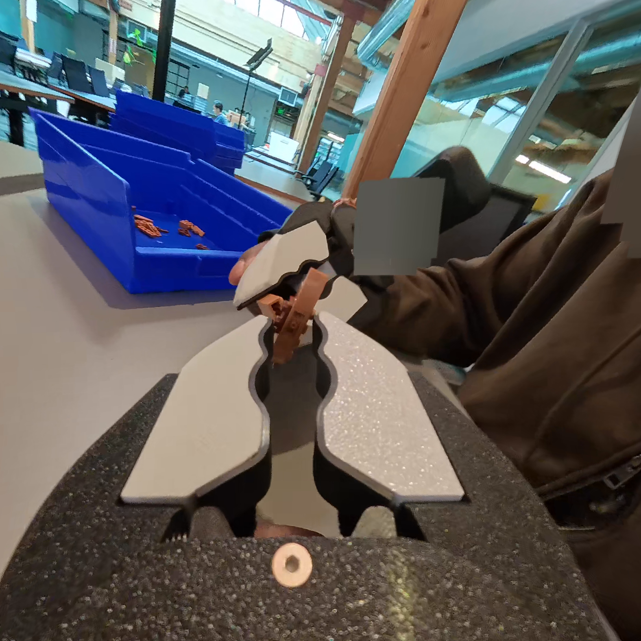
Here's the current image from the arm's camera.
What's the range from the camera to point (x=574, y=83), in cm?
341.8 cm
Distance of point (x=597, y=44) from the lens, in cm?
289.9 cm
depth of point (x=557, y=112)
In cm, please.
368.5 cm
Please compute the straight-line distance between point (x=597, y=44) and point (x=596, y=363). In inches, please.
153.8 in
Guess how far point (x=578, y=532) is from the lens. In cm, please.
24.3 cm
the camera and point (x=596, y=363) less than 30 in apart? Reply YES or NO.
YES
